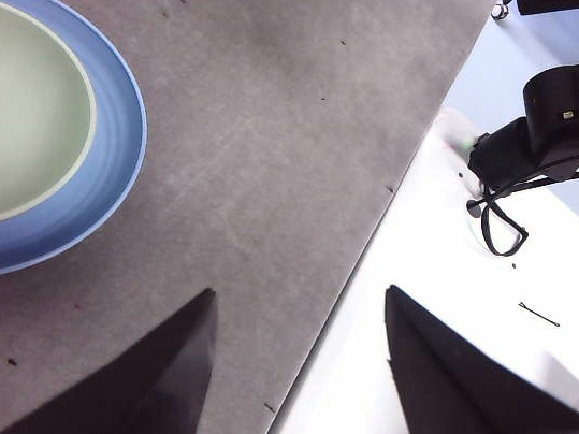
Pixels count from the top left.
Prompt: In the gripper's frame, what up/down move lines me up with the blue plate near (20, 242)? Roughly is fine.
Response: down by 6 centimeters

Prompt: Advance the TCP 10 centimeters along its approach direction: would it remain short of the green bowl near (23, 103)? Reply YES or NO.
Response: YES

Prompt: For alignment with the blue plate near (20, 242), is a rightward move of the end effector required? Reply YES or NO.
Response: NO

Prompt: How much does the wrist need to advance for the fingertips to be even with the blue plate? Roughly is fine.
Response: 14 centimeters

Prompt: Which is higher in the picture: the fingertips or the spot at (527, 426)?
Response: the fingertips

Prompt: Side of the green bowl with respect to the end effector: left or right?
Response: left

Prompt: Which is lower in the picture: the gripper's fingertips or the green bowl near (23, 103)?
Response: the gripper's fingertips

